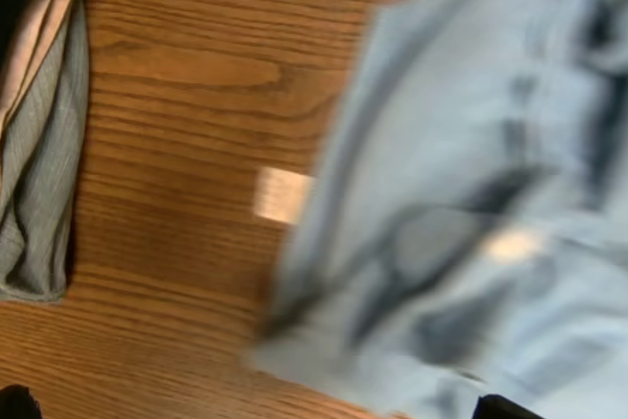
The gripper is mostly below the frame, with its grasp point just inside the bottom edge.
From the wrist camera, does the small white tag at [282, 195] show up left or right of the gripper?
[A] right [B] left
[A] right
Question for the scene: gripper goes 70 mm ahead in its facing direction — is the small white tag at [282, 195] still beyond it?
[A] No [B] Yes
[B] Yes
